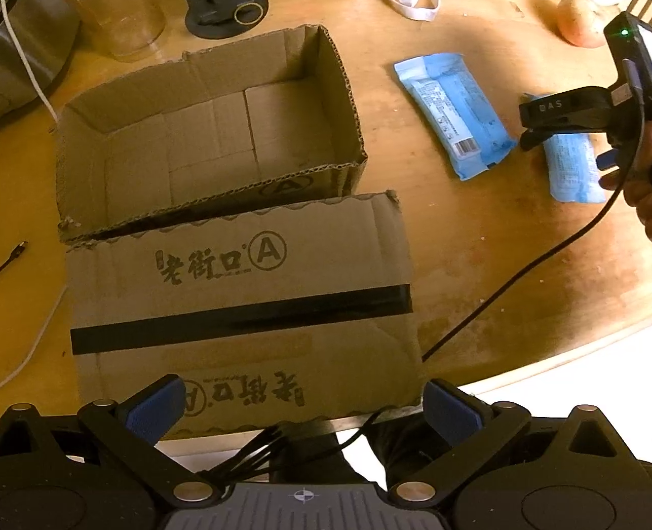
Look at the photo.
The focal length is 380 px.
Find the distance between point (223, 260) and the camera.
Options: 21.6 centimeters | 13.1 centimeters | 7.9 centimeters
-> 21.6 centimeters
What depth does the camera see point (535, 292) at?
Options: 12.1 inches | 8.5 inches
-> 12.1 inches
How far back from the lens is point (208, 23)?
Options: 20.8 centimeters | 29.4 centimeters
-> 29.4 centimeters
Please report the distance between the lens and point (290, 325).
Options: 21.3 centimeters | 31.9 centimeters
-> 21.3 centimeters
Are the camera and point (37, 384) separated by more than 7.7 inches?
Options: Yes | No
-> Yes
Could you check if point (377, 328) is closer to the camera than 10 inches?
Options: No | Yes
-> Yes
